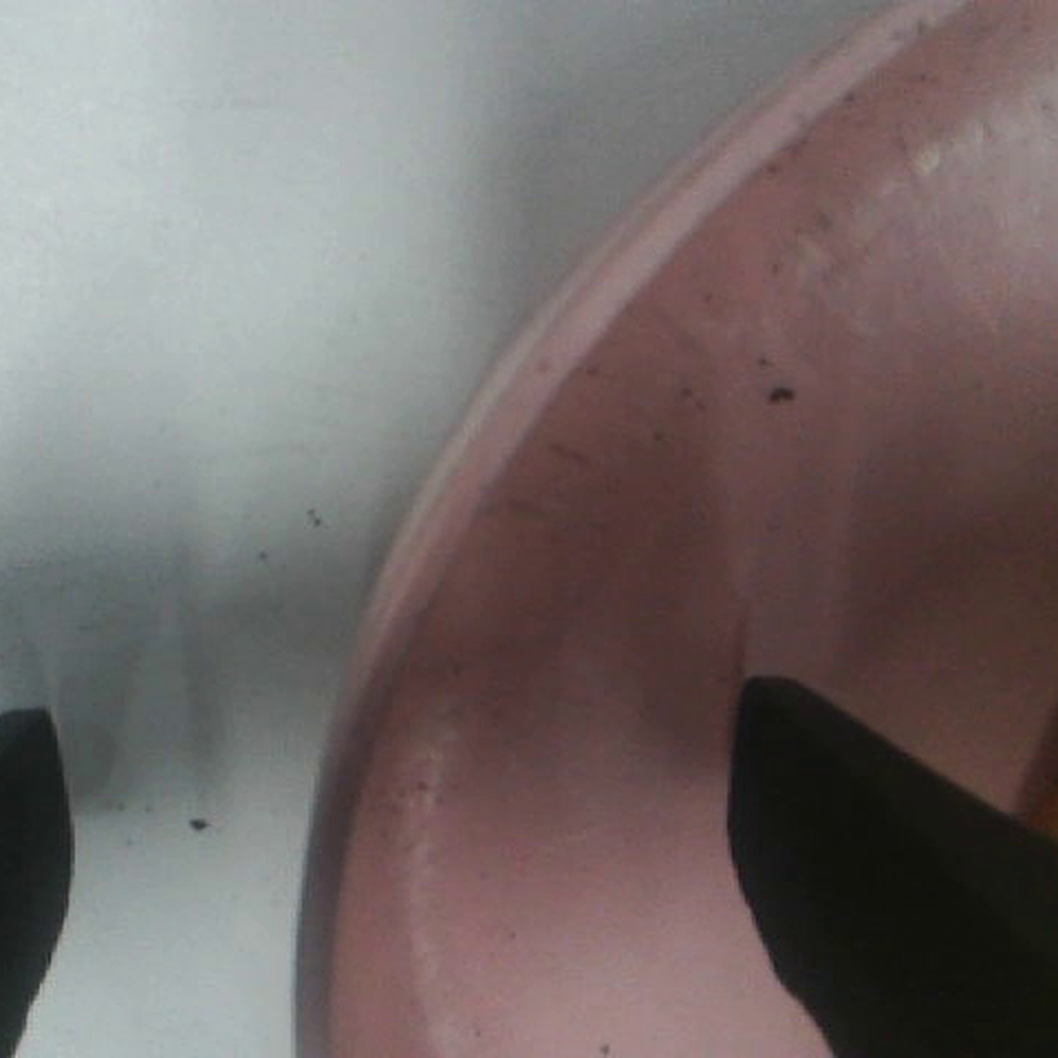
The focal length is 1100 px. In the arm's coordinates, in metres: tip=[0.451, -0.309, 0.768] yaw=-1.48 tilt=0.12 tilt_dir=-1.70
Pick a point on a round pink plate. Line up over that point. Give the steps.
Round pink plate: pixel (726, 552)
Going straight down, the gripper lands at: (376, 771)
Gap right in the image ~ 0.037 m
Gap up in the image ~ 0.024 m
Image right, in the arm's axes = (cos(yaw), sin(yaw)) = (cos(-1.48), sin(-1.48)) = (0.091, -0.996)
Image up, in the arm's axes = (-sin(yaw), cos(yaw)) = (0.996, 0.091)
Move = gap right * image right + gap up * image up = 0.037 * (0.091, -0.996) + 0.024 * (0.996, 0.091) = (0.027, -0.035) m
New position = tip + move = (0.451, -0.309) + (0.027, -0.035) = (0.478, -0.344) m
Distance to move = sqrt(0.027**2 + (-0.035)**2) = 0.044 m
Lined up already (within 0.02 m)? 0.044 >= 0.02, so no
